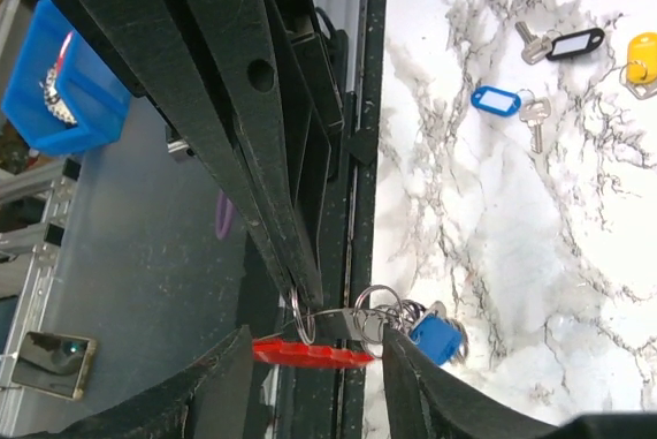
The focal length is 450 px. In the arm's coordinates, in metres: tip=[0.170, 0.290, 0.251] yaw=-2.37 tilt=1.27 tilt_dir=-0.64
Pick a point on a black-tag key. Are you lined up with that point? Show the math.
Black-tag key: at (572, 44)
Going straight down, the gripper lands at: (471, 400)
Gap right in the picture ≈ 0.122 m
Gap up in the picture ≈ 0.285 m
Picture right, in the arm's axes = (cos(yaw), sin(yaw)) = (cos(-2.37), sin(-2.37)) = (-0.717, -0.697)
Picture up, in the arm's axes = (-sin(yaw), cos(yaw)) = (0.697, -0.717)
Move = gap right × picture right + gap up × picture up = 0.122 × (-0.717, -0.697) + 0.285 × (0.697, -0.717) = (0.111, -0.289) m
Goal = tip + move = (0.170, 0.290) + (0.111, -0.289) = (0.281, 0.001) m
Length of the move = √(0.111² + (-0.289)²) = 0.310 m
Lined up (within 0.02 m)? 0.310 ≥ 0.02, so no
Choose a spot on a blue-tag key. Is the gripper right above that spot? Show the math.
Blue-tag key: at (496, 99)
Going straight down, the gripper lands at: (471, 400)
Gap right in the picture ≈ 0.054 m
Gap up in the picture ≈ 0.261 m
Picture right, in the arm's axes = (cos(yaw), sin(yaw)) = (cos(-2.37), sin(-2.37)) = (-0.717, -0.697)
Picture up, in the arm's axes = (-sin(yaw), cos(yaw)) = (0.697, -0.717)
Move = gap right × picture right + gap up × picture up = 0.054 × (-0.717, -0.697) + 0.261 × (0.697, -0.717) = (0.143, -0.225) m
Goal = tip + move = (0.170, 0.290) + (0.143, -0.225) = (0.313, 0.065) m
Length of the move = √(0.143² + (-0.225)²) = 0.267 m
Lined up (within 0.02 m)? 0.267 ≥ 0.02, so no
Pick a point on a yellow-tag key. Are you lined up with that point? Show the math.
Yellow-tag key: at (643, 55)
Going straight down, the gripper lands at: (471, 400)
Gap right in the picture ≈ 0.167 m
Gap up in the picture ≈ 0.253 m
Picture right, in the arm's axes = (cos(yaw), sin(yaw)) = (cos(-2.37), sin(-2.37)) = (-0.717, -0.697)
Picture up, in the arm's axes = (-sin(yaw), cos(yaw)) = (0.697, -0.717)
Move = gap right × picture right + gap up × picture up = 0.167 × (-0.717, -0.697) + 0.253 × (0.697, -0.717) = (0.057, -0.298) m
Goal = tip + move = (0.170, 0.290) + (0.057, -0.298) = (0.227, -0.008) m
Length of the move = √(0.057² + (-0.298)²) = 0.303 m
Lined up (within 0.02 m)? 0.303 ≥ 0.02, so no
